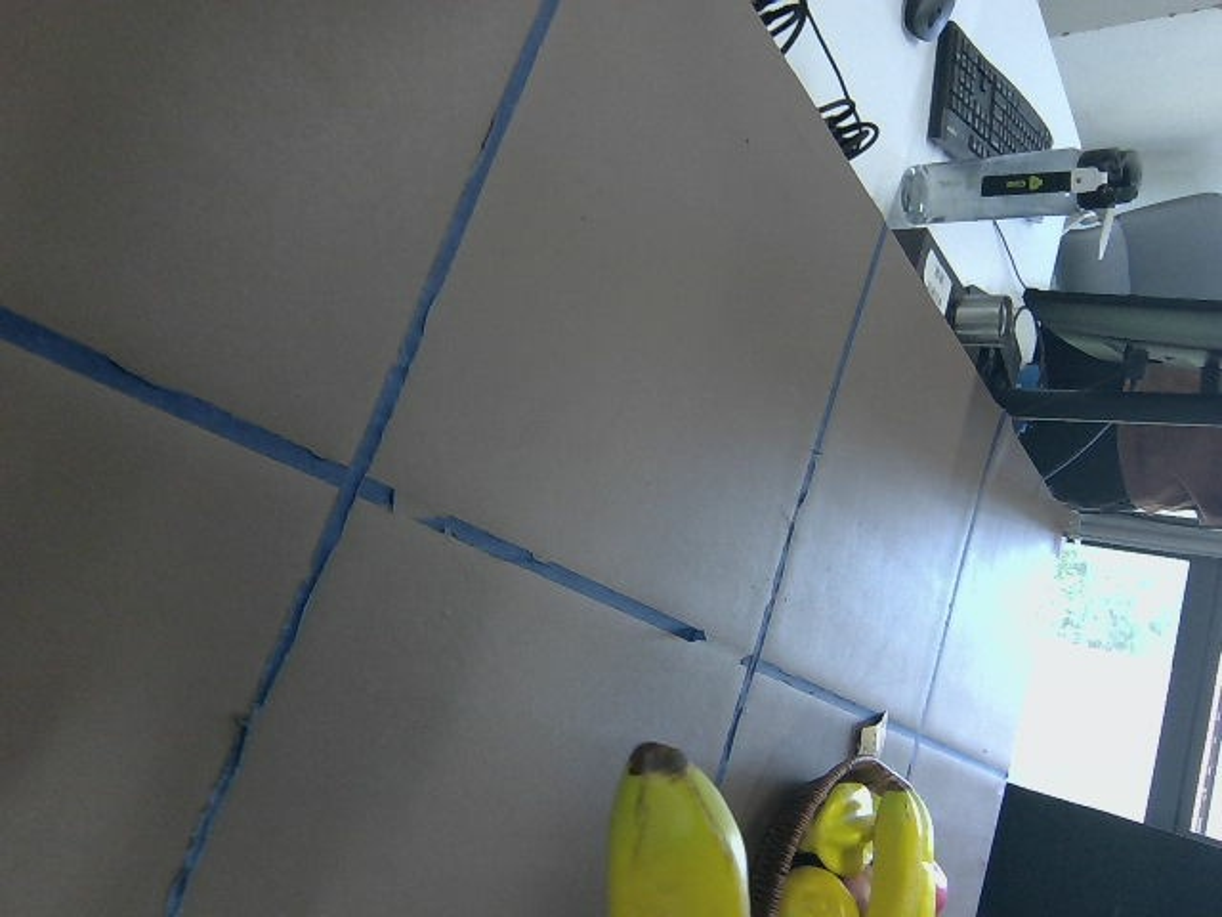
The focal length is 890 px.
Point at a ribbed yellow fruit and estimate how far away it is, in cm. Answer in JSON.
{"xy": [676, 858], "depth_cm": 20.8}
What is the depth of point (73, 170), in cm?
30.0
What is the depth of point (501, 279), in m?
0.45
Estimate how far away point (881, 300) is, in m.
0.79
